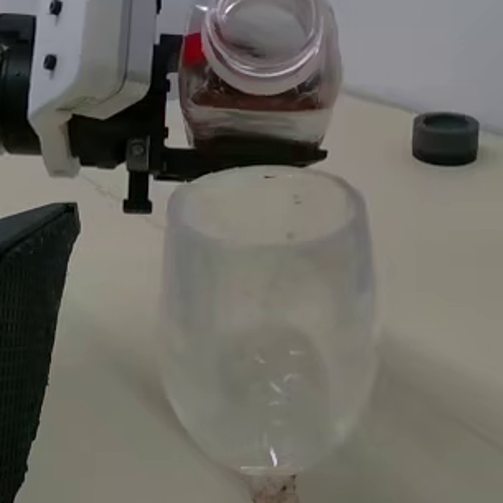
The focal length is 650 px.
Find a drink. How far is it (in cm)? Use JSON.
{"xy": [256, 106], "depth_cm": 22.3}
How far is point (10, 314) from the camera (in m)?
0.075
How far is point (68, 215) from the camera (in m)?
0.098
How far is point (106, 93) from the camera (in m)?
0.207
